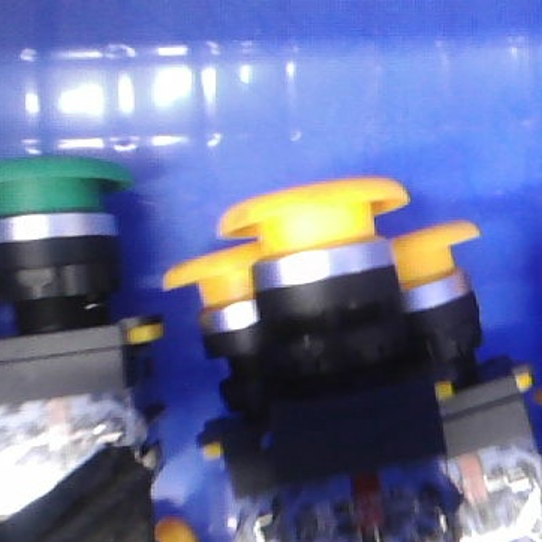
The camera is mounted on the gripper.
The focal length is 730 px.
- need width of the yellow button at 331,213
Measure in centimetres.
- 1.2 cm
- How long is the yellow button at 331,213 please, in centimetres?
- 3.7 cm
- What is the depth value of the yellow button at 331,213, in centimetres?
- 13.8 cm
